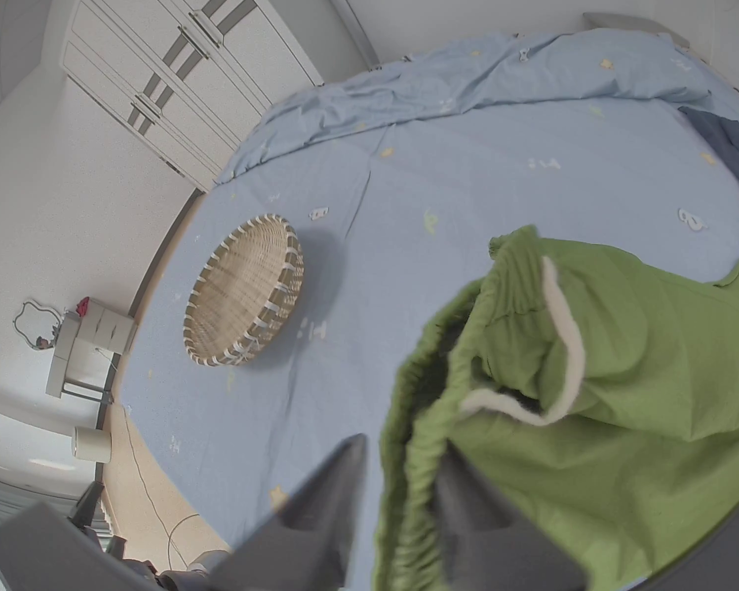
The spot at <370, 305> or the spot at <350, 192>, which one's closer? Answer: spot at <370, 305>
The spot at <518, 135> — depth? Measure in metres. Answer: 0.356
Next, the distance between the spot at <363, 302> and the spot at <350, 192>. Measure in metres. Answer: 0.246
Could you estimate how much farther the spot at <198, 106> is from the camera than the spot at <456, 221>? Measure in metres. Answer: 0.797
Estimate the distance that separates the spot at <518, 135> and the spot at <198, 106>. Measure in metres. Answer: 1.698
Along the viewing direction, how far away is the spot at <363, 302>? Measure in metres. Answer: 0.346
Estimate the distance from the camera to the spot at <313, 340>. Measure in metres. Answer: 0.355
